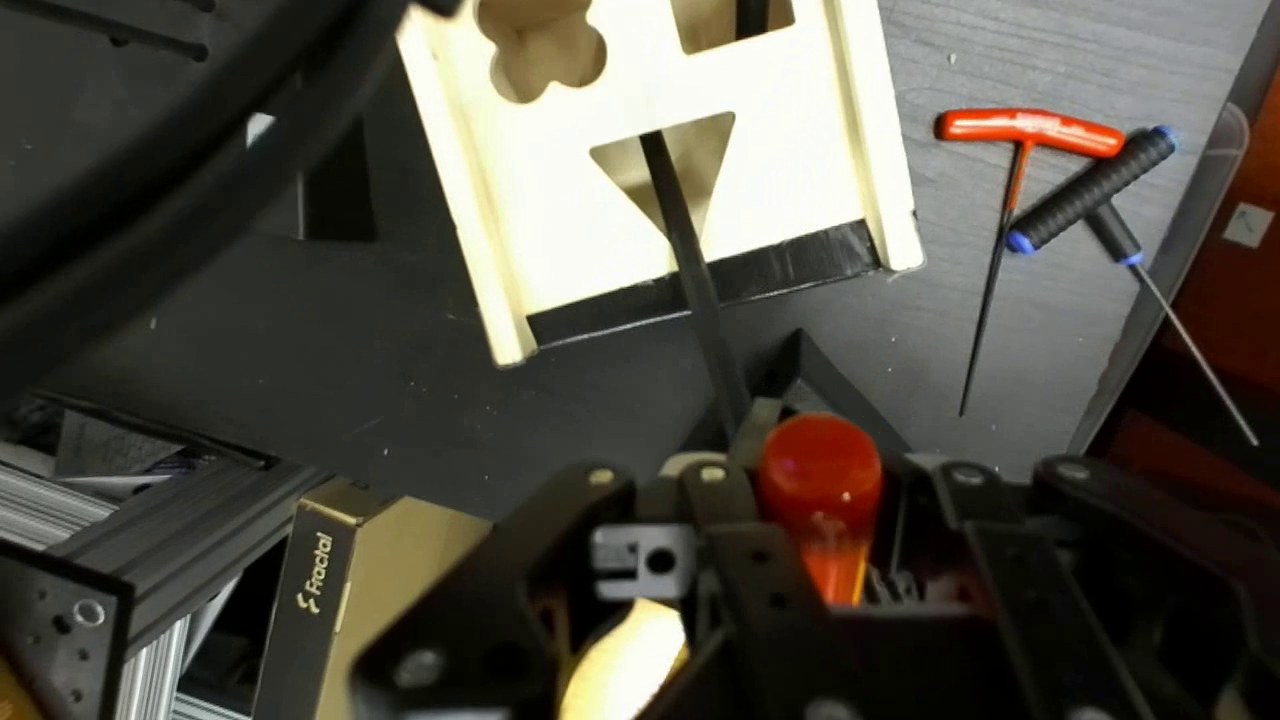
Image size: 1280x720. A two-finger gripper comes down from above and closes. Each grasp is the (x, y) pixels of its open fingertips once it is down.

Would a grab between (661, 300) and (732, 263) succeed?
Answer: Yes

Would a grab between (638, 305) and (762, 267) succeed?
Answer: Yes

